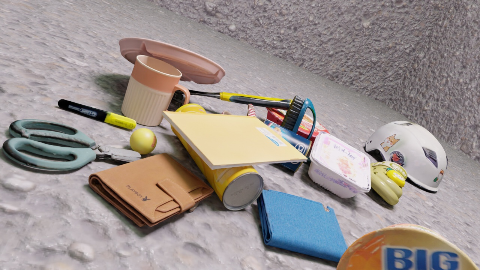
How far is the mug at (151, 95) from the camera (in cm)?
63.5
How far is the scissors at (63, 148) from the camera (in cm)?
44.3
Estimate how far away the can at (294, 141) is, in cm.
73.4
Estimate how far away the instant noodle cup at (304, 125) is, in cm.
91.8
